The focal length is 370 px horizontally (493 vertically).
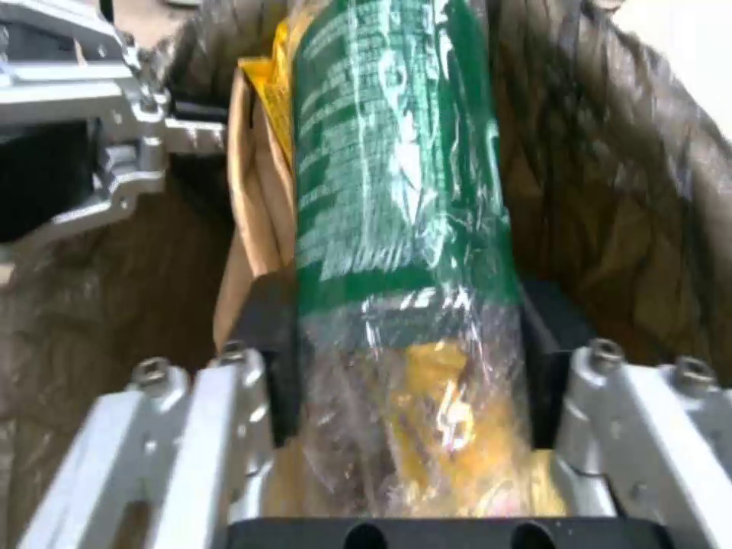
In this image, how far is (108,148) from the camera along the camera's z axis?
0.534 feet

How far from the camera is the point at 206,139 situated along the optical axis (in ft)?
0.615

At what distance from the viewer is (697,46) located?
47.4cm

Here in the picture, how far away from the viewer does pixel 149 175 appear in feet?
0.567

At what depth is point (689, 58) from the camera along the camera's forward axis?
481 mm
